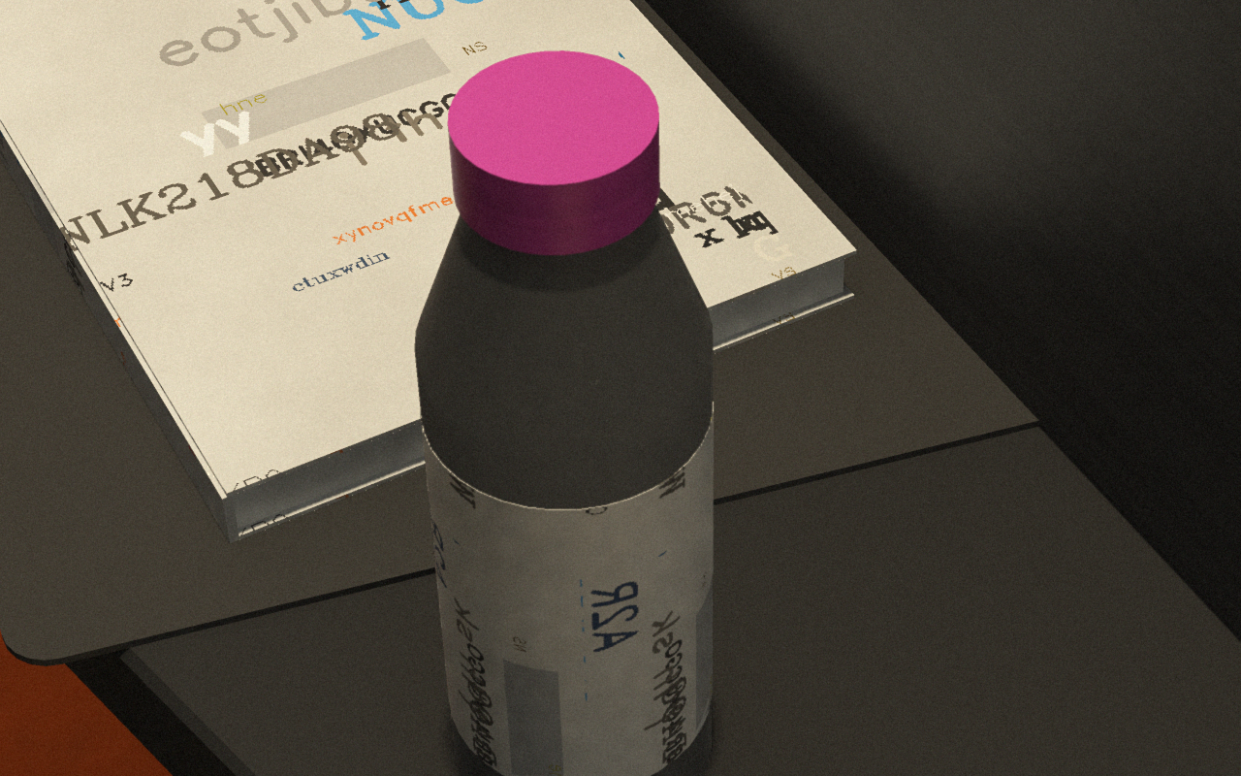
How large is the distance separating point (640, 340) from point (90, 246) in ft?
0.65

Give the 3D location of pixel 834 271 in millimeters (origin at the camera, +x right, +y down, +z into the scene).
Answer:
(43, -24, 567)

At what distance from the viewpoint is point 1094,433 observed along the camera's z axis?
1.734 feet

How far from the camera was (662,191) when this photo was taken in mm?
577

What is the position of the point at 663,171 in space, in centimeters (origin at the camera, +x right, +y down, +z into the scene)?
(0.9, -4.5, 58.2)

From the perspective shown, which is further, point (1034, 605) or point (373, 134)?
point (373, 134)

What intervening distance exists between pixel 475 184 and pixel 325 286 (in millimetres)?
173

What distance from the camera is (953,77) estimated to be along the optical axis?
0.53m

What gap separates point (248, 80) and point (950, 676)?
0.690 feet

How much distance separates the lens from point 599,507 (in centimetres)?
42.0

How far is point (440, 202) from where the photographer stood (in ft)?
1.89

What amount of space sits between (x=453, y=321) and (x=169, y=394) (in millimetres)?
142

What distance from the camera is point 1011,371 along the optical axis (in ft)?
1.80

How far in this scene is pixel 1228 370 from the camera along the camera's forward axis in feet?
1.57

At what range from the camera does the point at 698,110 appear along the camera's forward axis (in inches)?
23.46

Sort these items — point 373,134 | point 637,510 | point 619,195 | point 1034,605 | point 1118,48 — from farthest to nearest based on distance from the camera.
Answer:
point 373,134
point 1034,605
point 1118,48
point 637,510
point 619,195

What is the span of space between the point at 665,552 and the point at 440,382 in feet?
0.15

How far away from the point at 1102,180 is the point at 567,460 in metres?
0.13

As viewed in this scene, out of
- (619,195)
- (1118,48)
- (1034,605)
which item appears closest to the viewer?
(619,195)

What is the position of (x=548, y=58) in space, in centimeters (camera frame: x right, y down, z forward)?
(-1.0, -4.8, 40.5)

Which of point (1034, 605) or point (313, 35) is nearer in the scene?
point (1034, 605)

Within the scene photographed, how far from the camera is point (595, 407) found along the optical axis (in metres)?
0.41
